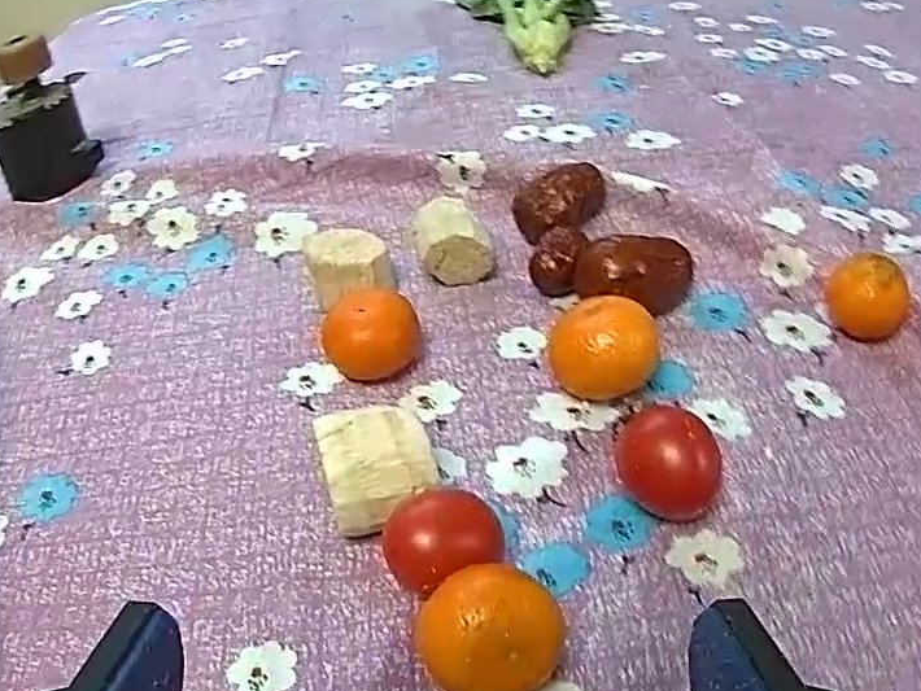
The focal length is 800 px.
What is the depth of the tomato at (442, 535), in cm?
20.7
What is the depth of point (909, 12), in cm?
55.6
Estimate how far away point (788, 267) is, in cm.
29.4
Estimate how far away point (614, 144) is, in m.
0.38
